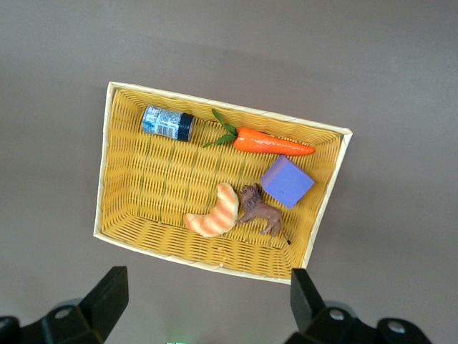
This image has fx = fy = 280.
range to the yellow basket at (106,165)	47 cm
the yellow basket left-right offset from the fingertips	Left by 20 cm
